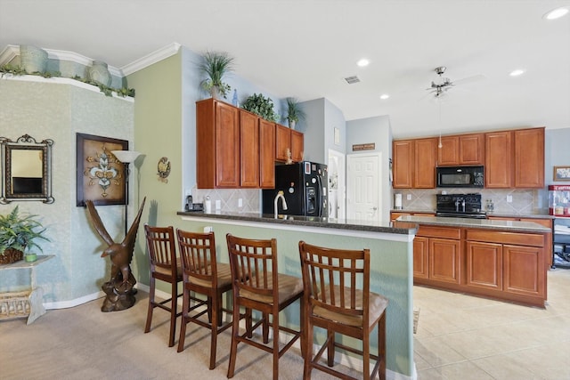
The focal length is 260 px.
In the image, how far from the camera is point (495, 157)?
16.9ft

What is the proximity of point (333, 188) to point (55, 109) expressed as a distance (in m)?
4.24

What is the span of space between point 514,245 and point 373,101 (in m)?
2.85

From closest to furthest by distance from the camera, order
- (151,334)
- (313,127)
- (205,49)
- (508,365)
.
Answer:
(508,365) < (151,334) < (205,49) < (313,127)

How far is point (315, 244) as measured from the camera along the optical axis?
2156 millimetres

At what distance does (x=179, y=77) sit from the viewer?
3.00 m

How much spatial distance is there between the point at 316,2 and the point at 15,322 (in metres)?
4.21

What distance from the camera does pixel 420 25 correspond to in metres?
2.49

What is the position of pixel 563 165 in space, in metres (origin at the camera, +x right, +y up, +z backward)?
(5.37, 0.48, -5.09)

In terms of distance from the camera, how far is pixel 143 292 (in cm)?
343

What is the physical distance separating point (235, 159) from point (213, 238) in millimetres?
1462

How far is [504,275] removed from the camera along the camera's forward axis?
3.18m

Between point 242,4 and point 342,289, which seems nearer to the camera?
point 342,289

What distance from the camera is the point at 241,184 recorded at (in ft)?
11.0

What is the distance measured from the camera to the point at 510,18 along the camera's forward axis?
92.0 inches

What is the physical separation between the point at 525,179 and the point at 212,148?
565cm

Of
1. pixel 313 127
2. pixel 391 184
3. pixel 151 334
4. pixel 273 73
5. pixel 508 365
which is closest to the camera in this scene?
pixel 508 365

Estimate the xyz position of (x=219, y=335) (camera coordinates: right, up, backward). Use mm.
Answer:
(-613, -1367, -2473)

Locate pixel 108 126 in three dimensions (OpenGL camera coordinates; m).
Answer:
(-2.23, 0.80, -3.33)

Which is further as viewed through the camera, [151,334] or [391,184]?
[391,184]

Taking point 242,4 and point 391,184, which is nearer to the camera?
point 242,4

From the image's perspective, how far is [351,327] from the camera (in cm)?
157

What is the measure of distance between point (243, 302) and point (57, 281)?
2544 mm
